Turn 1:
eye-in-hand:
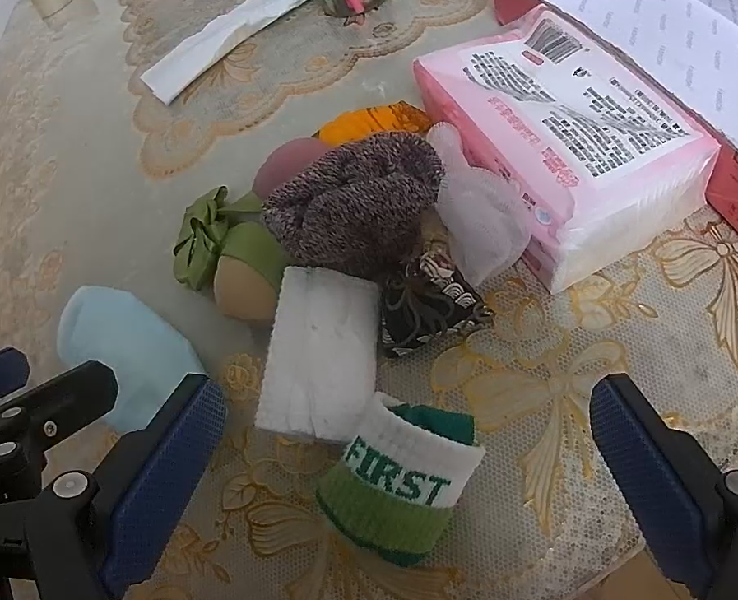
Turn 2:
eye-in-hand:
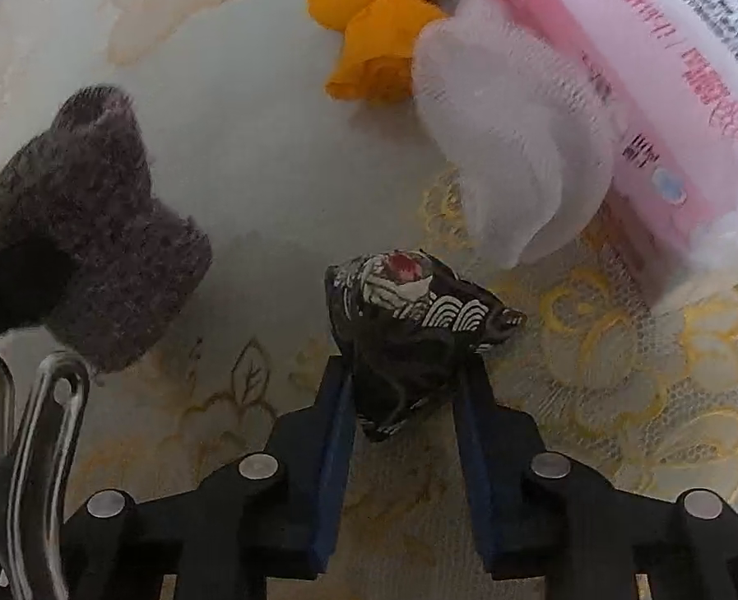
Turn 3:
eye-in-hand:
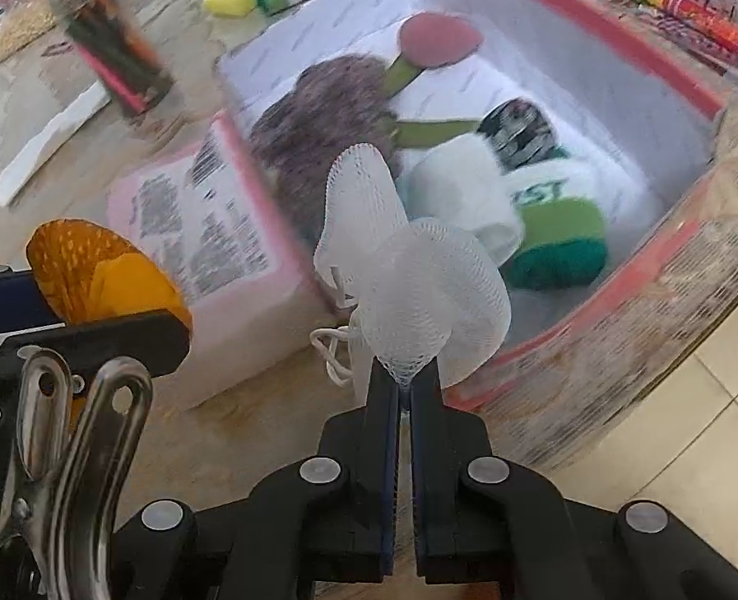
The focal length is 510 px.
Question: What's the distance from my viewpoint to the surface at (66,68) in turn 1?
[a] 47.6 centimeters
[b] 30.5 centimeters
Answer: [a]

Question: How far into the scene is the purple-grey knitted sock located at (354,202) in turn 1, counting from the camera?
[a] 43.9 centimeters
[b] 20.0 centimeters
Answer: [b]

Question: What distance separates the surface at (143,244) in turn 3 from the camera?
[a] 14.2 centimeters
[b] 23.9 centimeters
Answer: [b]

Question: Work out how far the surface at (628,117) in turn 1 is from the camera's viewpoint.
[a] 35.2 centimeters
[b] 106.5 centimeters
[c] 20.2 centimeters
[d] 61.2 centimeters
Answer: [c]

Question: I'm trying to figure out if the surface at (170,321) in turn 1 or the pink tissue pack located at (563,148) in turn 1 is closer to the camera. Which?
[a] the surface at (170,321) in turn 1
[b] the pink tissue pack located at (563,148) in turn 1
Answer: [b]

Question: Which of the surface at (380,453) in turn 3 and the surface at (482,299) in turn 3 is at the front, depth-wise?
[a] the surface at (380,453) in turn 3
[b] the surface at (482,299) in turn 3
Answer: [a]

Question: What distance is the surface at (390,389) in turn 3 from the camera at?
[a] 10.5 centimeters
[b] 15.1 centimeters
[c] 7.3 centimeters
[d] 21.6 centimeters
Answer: [a]

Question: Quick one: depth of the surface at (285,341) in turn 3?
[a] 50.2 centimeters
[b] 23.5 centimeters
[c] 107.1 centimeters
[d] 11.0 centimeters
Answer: [b]

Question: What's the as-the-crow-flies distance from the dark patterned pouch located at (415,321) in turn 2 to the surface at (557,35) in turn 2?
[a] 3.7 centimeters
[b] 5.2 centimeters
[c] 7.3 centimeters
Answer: [c]

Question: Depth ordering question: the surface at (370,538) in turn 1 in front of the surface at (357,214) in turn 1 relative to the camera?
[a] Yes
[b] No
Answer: [a]

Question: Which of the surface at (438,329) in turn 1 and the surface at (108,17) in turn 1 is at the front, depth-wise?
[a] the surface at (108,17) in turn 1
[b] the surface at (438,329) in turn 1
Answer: [b]

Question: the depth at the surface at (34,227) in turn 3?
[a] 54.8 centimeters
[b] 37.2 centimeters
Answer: [b]

